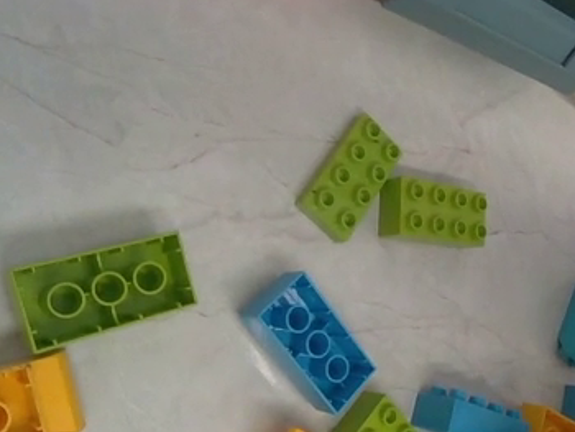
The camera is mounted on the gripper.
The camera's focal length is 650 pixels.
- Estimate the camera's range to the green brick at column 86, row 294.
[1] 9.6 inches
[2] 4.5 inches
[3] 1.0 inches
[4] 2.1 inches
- 1
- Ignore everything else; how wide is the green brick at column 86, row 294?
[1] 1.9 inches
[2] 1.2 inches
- 2
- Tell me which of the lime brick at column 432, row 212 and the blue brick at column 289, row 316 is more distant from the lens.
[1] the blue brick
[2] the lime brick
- 2
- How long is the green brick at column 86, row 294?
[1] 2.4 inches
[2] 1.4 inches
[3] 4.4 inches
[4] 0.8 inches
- 1
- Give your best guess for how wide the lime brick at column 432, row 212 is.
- 1.3 inches
